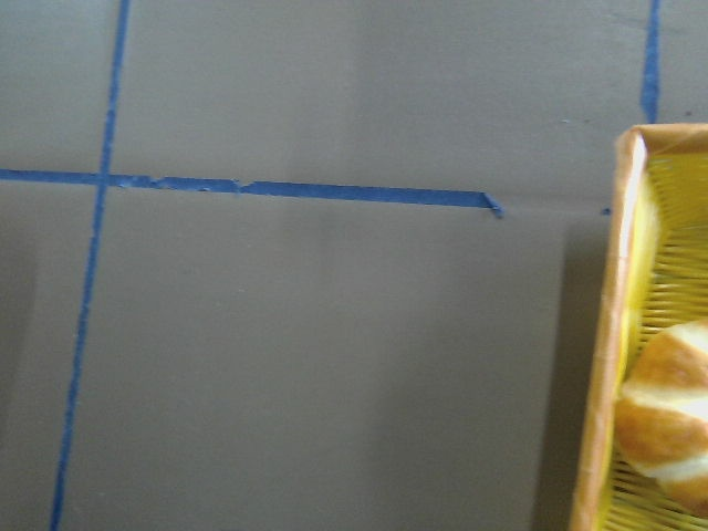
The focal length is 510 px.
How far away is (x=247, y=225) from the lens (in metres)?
0.382

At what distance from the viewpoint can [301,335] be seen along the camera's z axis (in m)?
0.364

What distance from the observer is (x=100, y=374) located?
412mm

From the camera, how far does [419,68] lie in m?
0.351

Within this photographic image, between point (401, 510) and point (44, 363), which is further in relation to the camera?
point (44, 363)

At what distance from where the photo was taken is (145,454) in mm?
395

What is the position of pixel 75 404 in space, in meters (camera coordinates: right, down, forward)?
(-0.228, 0.115, 0.417)

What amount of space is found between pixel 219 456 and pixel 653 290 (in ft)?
1.018

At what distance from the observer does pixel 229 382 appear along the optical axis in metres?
0.378

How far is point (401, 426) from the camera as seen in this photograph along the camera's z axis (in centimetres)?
33.9

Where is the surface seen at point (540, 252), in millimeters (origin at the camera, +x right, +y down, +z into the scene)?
(116, -7, 321)

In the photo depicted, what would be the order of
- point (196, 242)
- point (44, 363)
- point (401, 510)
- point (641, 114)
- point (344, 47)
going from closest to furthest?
point (641, 114) → point (401, 510) → point (344, 47) → point (196, 242) → point (44, 363)

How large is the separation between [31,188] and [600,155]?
0.452 meters

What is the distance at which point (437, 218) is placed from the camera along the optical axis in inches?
13.42

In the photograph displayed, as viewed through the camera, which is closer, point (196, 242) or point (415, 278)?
point (415, 278)

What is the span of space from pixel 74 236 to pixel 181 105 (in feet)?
0.469

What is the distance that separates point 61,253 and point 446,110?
1.098 feet

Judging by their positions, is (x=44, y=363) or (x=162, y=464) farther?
(x=44, y=363)

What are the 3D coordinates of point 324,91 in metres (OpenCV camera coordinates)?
(-0.022, -0.125, 0.371)

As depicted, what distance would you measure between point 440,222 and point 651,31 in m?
0.171

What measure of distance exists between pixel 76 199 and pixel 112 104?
0.085m

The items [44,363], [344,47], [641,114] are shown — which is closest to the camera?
[641,114]

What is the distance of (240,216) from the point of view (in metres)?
0.384
